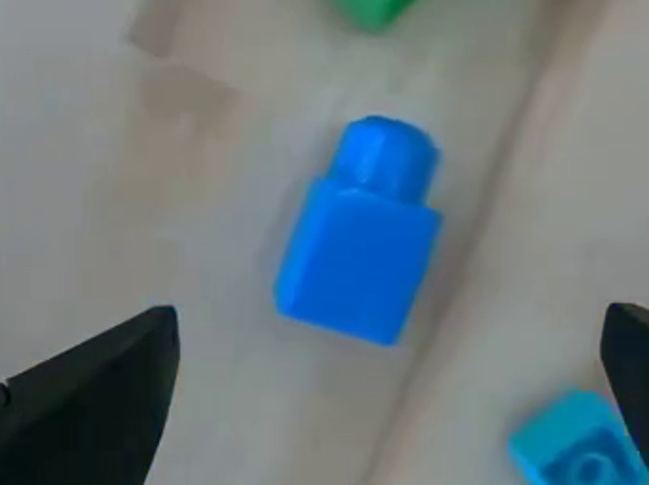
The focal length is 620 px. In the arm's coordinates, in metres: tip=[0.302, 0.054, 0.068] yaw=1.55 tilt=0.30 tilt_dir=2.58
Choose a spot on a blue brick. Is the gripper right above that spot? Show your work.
Blue brick: at (361, 254)
Spot straight below the gripper: (350, 277)
Error right in the picture ≈ 0.003 m
Error up in the picture ≈ 0.006 m
Picture right, in the arm's axes = (cos(yaw), sin(yaw)) = (cos(1.55), sin(1.55)) = (0.021, 1.000)
Picture up, in the arm's axes = (-sin(yaw), cos(yaw)) = (-1.000, 0.021)
Move = error right × picture right + error up × picture up = 0.003 × (0.021, 1.000) + 0.006 × (-1.000, 0.021) = (-0.006, 0.003) m
New position = tip + move = (0.302, 0.054) + (-0.006, 0.003) = (0.296, 0.057) m
Distance to move = √((-0.006)² + 0.003²) = 0.007 m
Lined up (within 0.02 m)? 0.007 < 0.02, so yes
